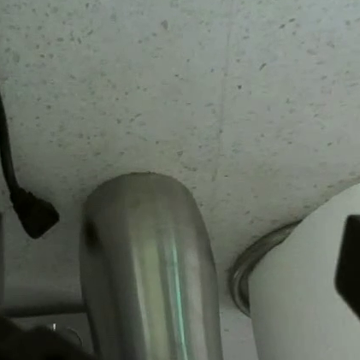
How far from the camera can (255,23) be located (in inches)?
13.54

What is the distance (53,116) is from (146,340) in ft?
0.454

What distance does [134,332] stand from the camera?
0.353m

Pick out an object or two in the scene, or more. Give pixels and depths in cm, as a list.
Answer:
- paper roll (302,306): 43.0 cm
- table (183,51): 34.9 cm
- steel cup (149,274): 37.0 cm

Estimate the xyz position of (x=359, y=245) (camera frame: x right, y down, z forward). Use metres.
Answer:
(0.042, 0.016, 0.163)

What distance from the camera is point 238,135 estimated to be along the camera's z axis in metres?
0.401

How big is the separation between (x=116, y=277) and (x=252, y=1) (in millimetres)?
173

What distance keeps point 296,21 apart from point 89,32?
109 mm

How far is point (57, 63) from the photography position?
13.37 inches

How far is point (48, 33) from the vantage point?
32.5cm

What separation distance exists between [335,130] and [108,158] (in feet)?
0.457

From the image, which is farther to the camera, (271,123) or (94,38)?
(271,123)

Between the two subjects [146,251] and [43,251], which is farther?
[43,251]

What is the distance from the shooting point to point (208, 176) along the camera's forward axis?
16.71 inches

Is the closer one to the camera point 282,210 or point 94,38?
point 94,38

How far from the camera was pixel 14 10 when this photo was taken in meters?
0.311

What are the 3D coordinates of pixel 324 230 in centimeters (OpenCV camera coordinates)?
(9.1, 3.3, 43.9)

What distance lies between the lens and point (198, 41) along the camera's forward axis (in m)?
0.346
